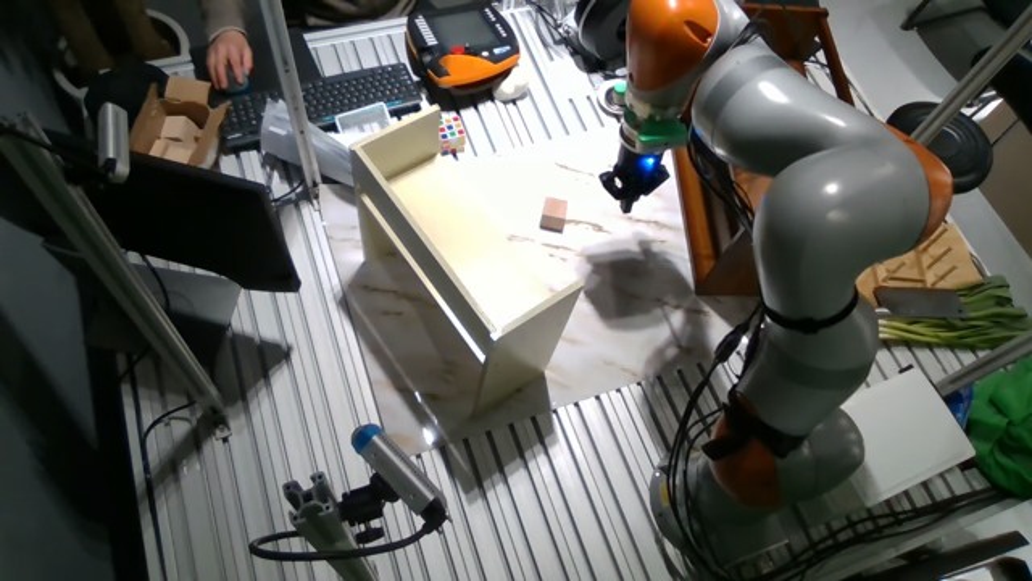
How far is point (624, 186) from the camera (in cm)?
129.2
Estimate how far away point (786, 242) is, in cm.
76.9
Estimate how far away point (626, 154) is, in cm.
121.7
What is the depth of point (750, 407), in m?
0.942
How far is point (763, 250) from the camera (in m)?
0.805
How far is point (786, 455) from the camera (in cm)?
93.1
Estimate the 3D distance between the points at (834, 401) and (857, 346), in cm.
8.4
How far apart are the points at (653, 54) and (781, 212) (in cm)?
36.1
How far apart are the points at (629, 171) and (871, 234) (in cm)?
55.3
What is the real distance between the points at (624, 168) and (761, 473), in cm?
55.3
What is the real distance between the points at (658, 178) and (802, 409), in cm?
53.3
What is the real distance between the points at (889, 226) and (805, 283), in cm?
9.9
